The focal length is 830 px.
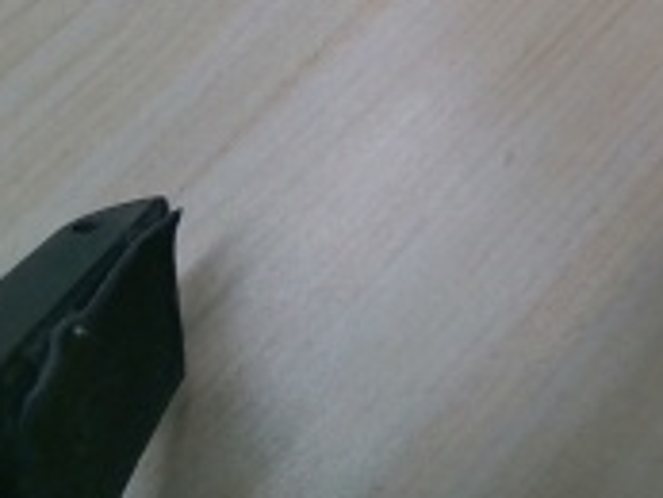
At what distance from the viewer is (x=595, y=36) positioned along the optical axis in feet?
0.39

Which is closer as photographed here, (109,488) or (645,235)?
(109,488)

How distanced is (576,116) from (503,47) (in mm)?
15

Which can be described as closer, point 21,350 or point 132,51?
point 21,350

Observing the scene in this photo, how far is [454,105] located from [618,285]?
0.04 meters

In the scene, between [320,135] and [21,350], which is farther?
[320,135]

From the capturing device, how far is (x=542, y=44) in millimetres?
120

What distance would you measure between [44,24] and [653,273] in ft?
0.32

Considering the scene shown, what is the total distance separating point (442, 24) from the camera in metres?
0.12

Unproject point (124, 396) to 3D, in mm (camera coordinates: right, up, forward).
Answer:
(-19, -14, 82)

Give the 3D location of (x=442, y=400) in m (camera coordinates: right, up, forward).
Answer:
(0.015, -0.019, 0.108)

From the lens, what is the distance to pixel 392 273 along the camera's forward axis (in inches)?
4.46

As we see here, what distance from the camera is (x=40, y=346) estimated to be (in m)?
0.07

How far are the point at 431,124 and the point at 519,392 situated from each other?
39 millimetres

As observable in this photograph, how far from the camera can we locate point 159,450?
11.0 cm

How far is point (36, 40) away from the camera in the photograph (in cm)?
12.7

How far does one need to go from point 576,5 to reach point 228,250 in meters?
0.06

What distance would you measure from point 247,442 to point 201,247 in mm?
27

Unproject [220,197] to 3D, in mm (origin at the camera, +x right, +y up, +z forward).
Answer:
(-15, 7, 118)

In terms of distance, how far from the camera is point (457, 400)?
10.8 centimetres

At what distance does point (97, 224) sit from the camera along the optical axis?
0.284 ft
